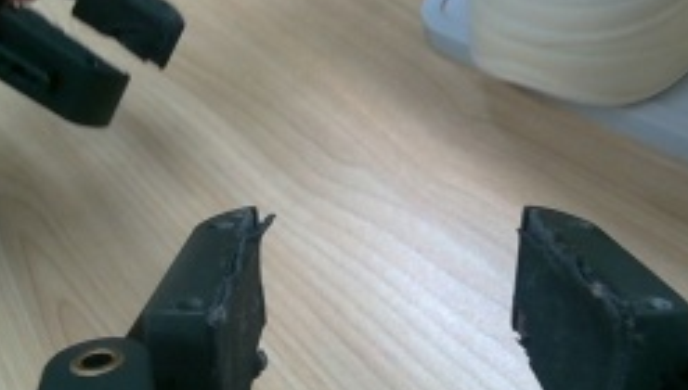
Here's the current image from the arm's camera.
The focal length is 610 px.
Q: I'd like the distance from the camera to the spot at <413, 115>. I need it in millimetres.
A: 265 mm
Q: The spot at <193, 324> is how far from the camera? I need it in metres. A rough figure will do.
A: 0.07 m
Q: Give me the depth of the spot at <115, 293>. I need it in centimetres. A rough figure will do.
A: 25 cm
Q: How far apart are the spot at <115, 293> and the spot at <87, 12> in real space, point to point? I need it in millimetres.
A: 113 mm
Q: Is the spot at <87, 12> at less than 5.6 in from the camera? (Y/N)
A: N
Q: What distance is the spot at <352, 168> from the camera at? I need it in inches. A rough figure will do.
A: 10 in
